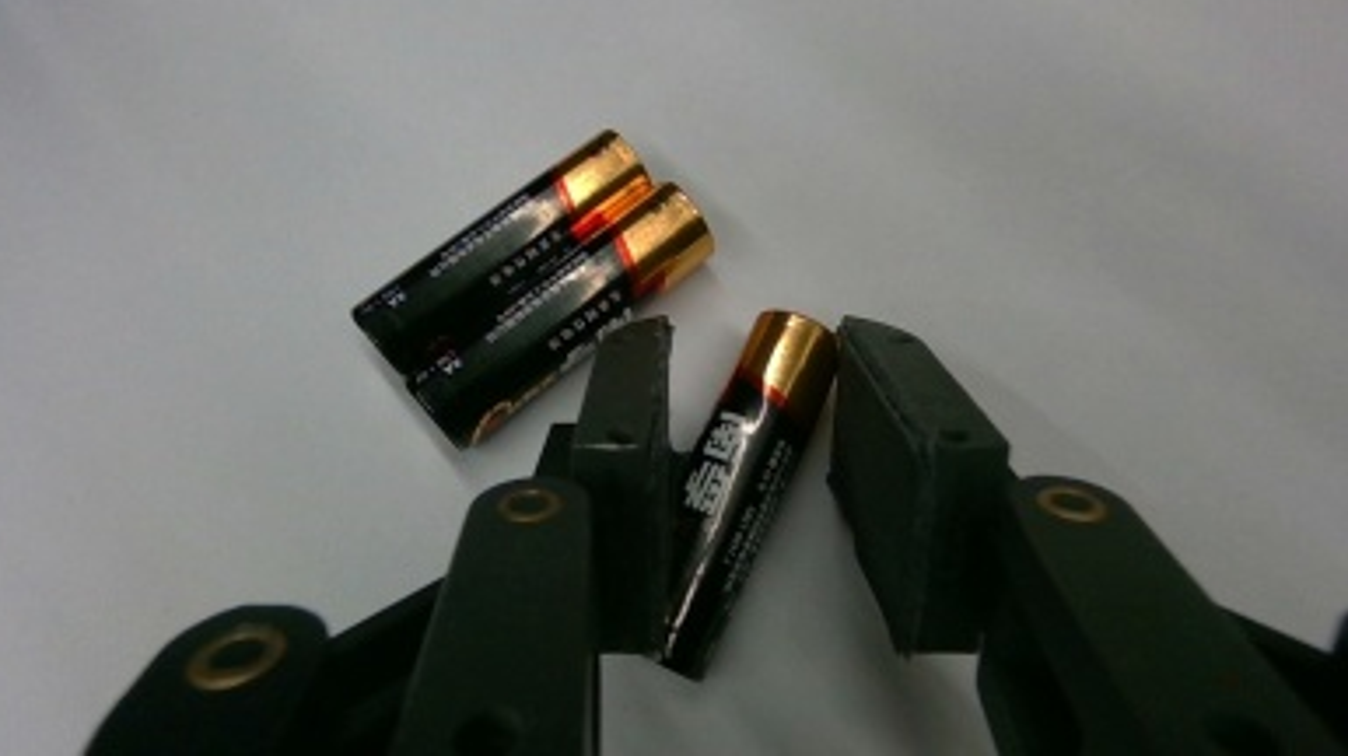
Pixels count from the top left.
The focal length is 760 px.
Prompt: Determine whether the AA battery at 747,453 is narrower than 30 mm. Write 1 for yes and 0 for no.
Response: 1

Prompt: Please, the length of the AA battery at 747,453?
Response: 48 mm

